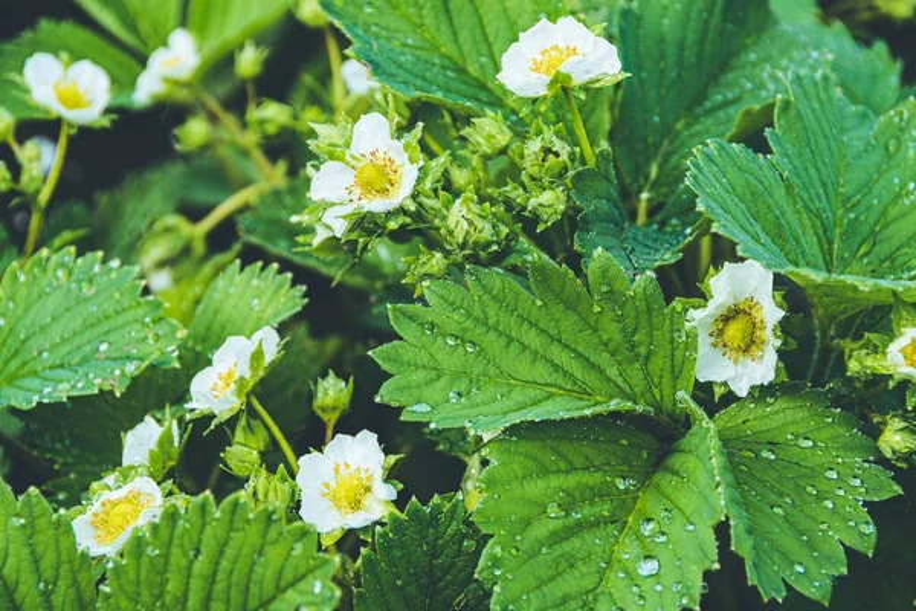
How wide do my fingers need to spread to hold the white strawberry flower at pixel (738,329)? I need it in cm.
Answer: Around 2.5 cm.
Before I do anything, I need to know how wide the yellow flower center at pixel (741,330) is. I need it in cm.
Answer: Around 1.3 cm.
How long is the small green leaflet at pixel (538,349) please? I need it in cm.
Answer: Around 6.2 cm.
